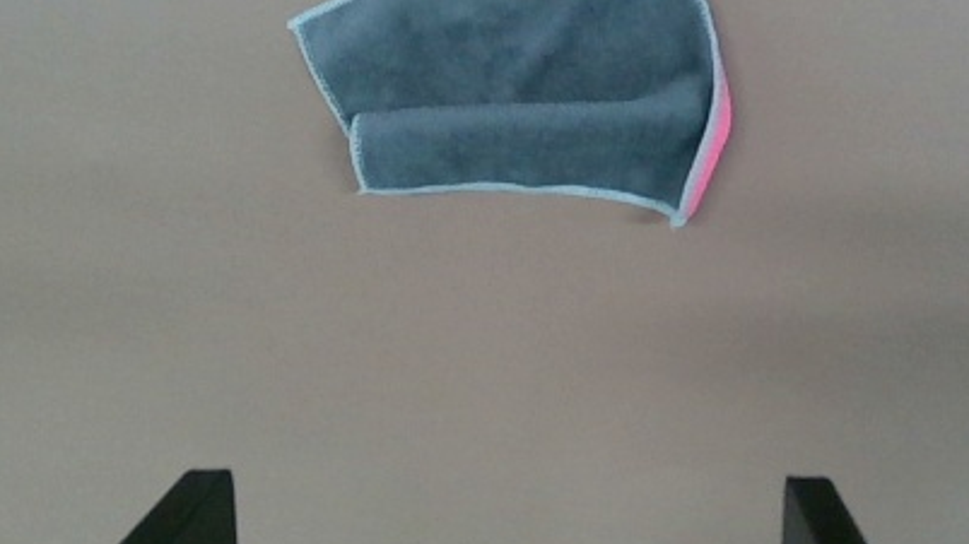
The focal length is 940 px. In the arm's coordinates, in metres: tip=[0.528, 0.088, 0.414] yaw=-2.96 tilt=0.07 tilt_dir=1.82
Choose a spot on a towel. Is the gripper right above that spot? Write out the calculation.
Towel: at (526, 71)
Spot straight below the gripper: (552, 129)
Offset right in the image ≈ -0.015 m
Offset up in the image ≈ 0.036 m
Image right, in the arm's axes = (cos(yaw), sin(yaw)) = (cos(-2.96), sin(-2.96)) = (-0.984, -0.181)
Image up, in the arm's axes = (-sin(yaw), cos(yaw)) = (0.181, -0.984)
Move = offset right * image right + offset up * image up = -0.015 * (-0.984, -0.181) + 0.036 * (0.181, -0.984) = (0.021, -0.033) m
Goal = tip + move = (0.528, 0.088) + (0.021, -0.033) = (0.549, 0.055) m
Distance to move = sqrt(0.021^2 + (-0.033)^2) = 0.039 m
Lined up (within 0.02 m)? 0.039 >= 0.02, so no
